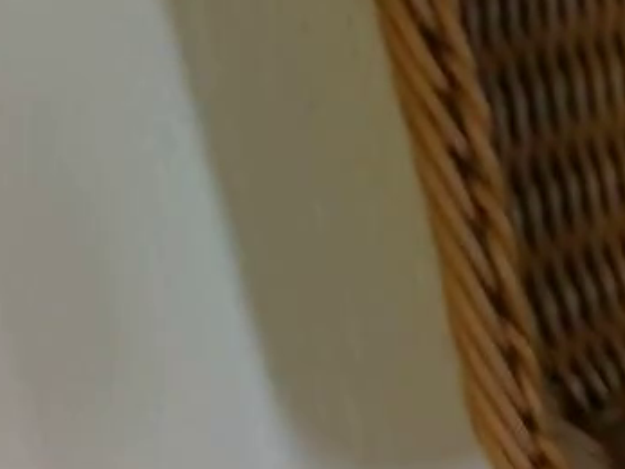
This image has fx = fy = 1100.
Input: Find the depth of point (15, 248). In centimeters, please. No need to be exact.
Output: About 24 cm from the camera.
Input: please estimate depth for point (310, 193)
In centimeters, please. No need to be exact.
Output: About 26 cm.
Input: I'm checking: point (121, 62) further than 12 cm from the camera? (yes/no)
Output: yes
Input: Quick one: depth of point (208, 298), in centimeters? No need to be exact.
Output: Point (208, 298) sits about 25 cm away.
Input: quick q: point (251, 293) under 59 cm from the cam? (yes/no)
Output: yes
